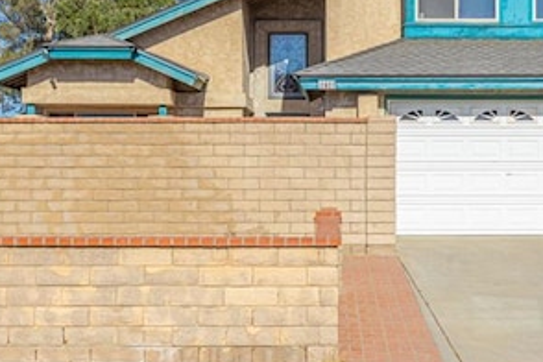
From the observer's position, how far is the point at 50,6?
146 feet

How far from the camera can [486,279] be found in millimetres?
11398

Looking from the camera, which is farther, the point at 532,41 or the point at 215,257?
the point at 532,41

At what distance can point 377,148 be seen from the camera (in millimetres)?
13664

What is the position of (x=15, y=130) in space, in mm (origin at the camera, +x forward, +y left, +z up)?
(14345, 4086, 817)

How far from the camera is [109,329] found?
7.51m

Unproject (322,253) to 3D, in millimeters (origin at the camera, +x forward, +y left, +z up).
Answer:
(7301, -436, -620)

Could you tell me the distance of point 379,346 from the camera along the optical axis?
8082 mm

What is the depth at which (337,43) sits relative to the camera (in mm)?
17508

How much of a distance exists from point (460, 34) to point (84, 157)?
302 inches

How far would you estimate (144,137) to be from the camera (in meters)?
14.1

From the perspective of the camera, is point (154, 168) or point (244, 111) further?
point (244, 111)

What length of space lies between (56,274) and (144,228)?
6.57 m

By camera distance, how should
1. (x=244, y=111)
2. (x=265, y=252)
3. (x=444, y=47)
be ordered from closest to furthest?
(x=265, y=252), (x=444, y=47), (x=244, y=111)

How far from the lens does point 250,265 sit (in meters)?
7.37

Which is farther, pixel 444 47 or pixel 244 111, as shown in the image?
pixel 244 111

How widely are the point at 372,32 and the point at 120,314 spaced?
440 inches

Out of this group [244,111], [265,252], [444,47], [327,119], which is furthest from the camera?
[244,111]

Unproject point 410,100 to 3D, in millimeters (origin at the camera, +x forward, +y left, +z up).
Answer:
(15225, -2498, 1439)

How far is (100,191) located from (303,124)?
11.4 ft

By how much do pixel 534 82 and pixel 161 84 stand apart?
747 centimetres

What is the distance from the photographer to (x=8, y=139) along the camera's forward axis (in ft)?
47.1

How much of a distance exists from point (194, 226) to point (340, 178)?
96.8 inches
